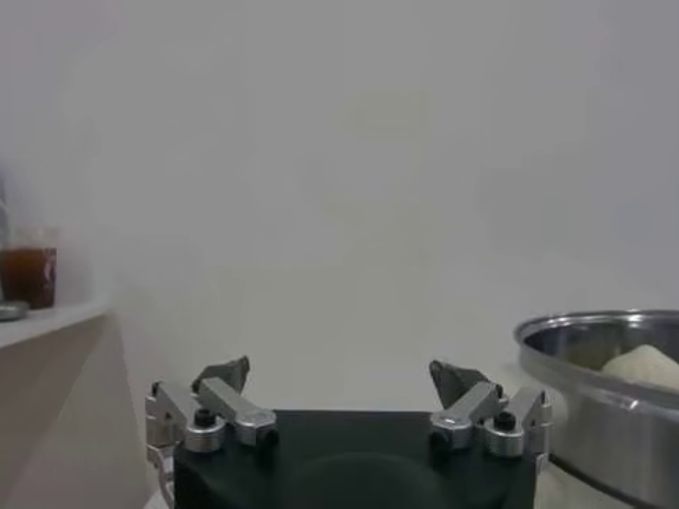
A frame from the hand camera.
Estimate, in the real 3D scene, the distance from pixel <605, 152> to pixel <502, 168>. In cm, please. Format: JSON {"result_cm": 14.2}
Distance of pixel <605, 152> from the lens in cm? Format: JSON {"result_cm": 65.3}
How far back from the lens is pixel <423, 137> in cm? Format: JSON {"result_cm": 66.5}
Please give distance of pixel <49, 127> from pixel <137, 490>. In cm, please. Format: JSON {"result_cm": 60.3}
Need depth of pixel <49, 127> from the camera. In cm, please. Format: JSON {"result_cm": 69.7}
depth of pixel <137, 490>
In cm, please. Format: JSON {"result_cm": 73.3}
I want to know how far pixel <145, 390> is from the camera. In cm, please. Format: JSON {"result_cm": 72.1}
